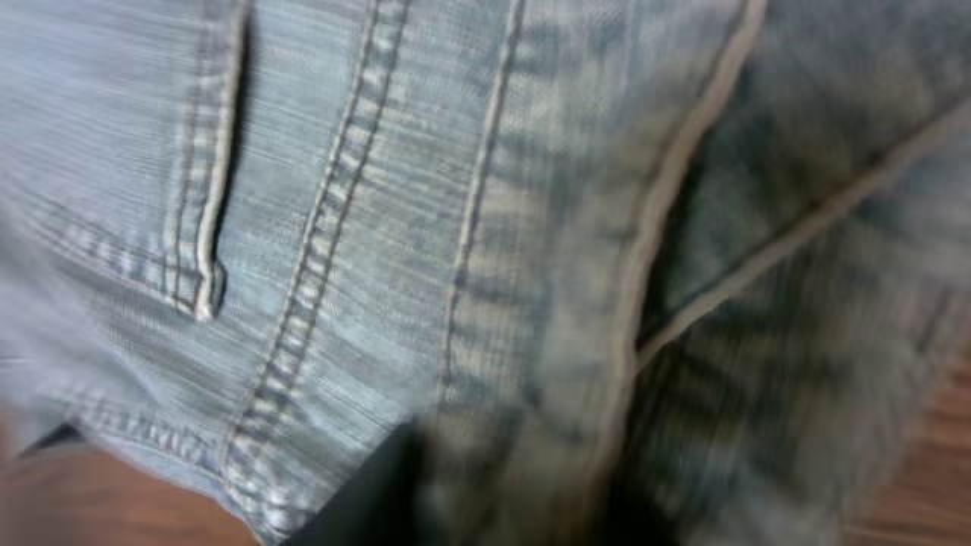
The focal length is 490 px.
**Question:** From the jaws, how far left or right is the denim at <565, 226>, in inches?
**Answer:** Looks like 0.9 in to the right.

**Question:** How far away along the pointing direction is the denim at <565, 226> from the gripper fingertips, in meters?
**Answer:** 0.055 m.

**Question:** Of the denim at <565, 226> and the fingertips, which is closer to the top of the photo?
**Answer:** The denim at <565, 226> is nearer the top of the photo than the fingertips.

